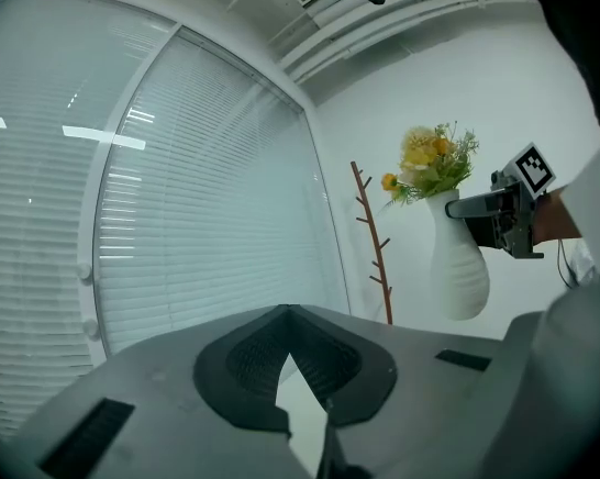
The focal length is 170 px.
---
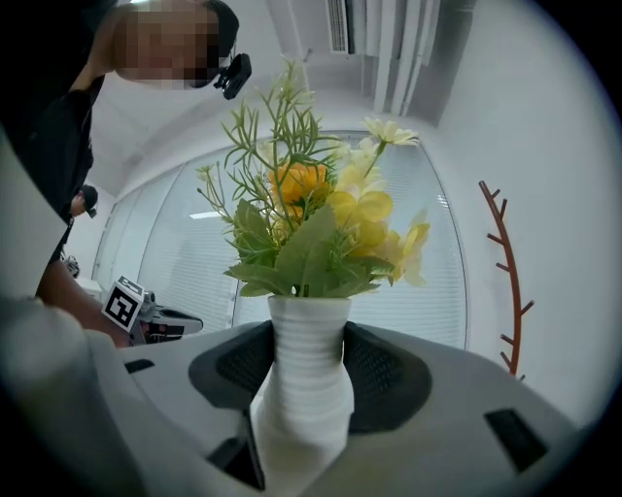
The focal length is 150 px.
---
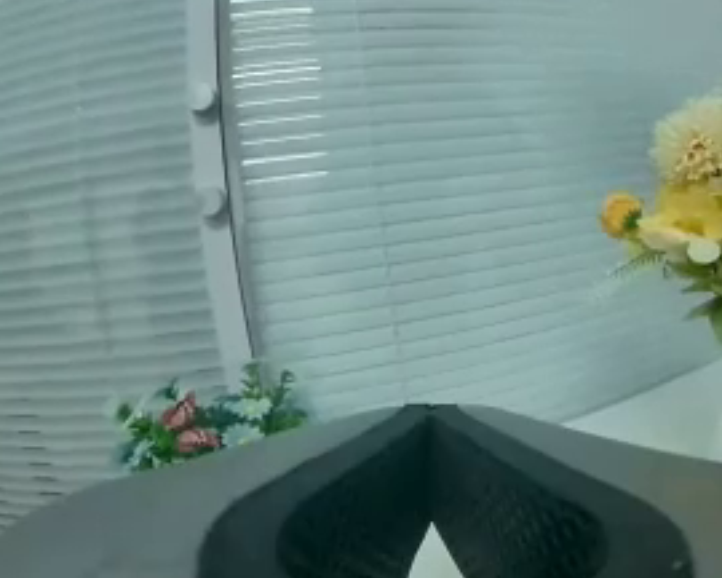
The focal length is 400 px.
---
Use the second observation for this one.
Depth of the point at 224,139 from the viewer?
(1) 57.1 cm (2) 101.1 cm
2
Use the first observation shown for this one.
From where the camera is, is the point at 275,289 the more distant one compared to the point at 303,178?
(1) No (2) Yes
1
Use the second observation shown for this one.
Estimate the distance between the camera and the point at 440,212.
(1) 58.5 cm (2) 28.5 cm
1
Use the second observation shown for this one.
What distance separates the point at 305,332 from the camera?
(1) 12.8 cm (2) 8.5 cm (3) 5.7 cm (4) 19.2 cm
2
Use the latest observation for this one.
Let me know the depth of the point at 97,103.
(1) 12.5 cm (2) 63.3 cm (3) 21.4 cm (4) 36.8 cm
4
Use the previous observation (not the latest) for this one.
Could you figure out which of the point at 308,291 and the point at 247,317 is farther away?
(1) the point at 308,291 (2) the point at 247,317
2
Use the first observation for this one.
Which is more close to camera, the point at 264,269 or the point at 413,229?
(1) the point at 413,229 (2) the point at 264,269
2
